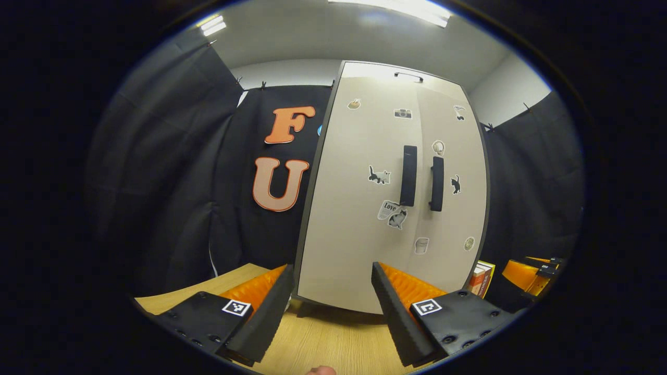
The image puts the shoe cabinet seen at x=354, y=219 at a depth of 0.371 metres.
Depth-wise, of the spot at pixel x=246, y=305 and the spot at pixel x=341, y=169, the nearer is the spot at pixel x=246, y=305.
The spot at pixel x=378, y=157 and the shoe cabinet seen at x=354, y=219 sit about 0.172 metres from each other.
